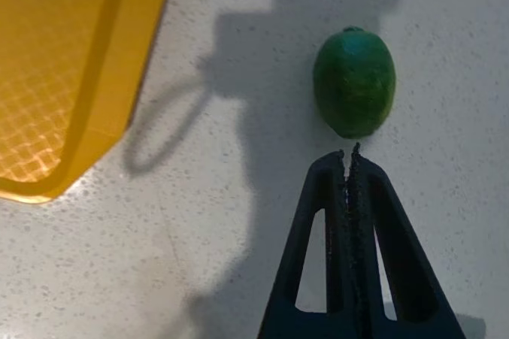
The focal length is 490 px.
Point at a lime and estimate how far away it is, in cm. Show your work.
Position in the image: (355, 82)
Endpoints: (313, 83), (395, 83)
Size in pixels = 395 - 313 = 82 px
Physical size ≈ 6.2 cm
Depth = focal length · physical size / size in pixels = 490 · 6.2 / 82 = 37.0 cm
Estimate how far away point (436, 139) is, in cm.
45.6
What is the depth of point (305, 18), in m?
0.39
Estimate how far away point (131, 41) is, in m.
0.33
